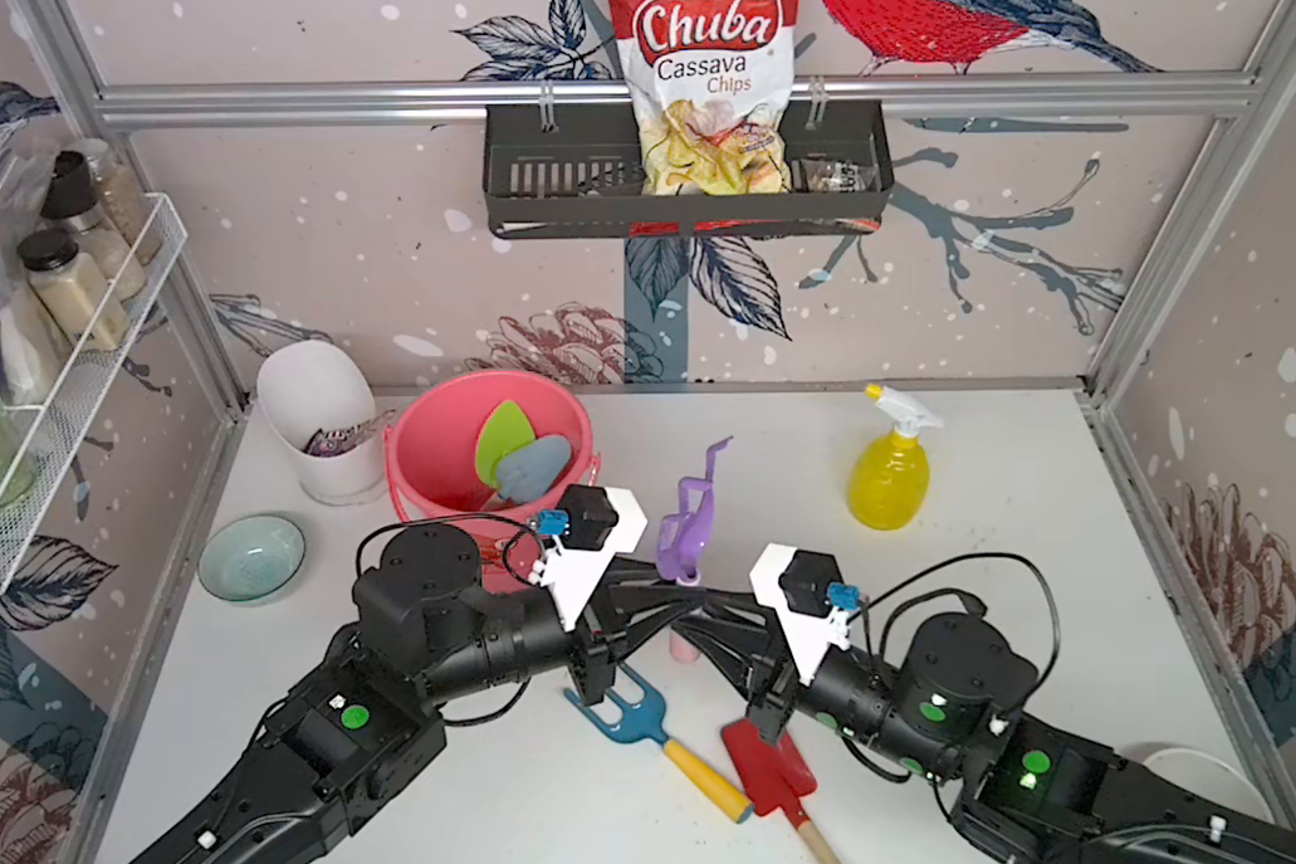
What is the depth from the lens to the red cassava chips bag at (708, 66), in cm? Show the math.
Real span: about 15.8 cm
Edge pixels: (622, 66), (793, 66)
Span in pixels = 793 - 622 = 171 px
Focal length: about 910 px
Depth = focal length * real span / span in pixels = 910 * 15.8 / 171 = 84.1 cm
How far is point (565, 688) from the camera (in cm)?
94.2
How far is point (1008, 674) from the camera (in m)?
0.521
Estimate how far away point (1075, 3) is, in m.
0.911
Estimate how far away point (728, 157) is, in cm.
88.0
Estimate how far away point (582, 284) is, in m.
1.173
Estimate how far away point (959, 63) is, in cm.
96.9
